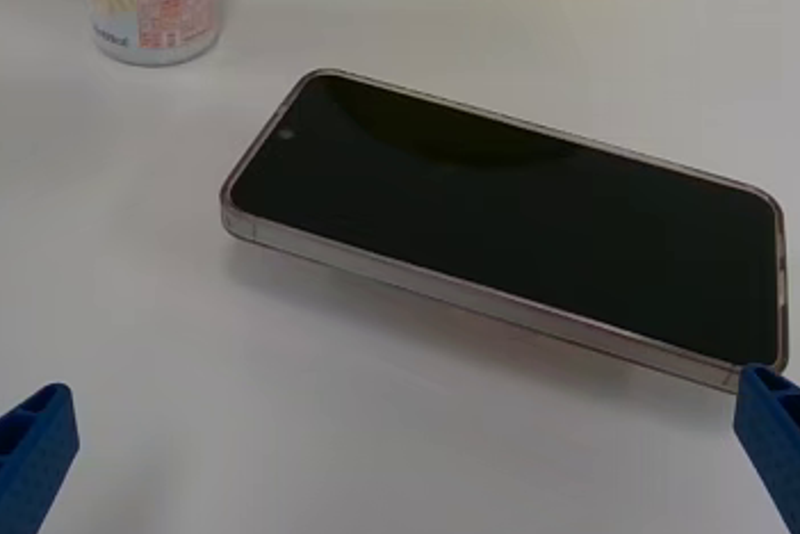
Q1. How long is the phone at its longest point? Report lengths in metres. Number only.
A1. 0.162

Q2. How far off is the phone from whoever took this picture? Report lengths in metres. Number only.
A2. 0.258

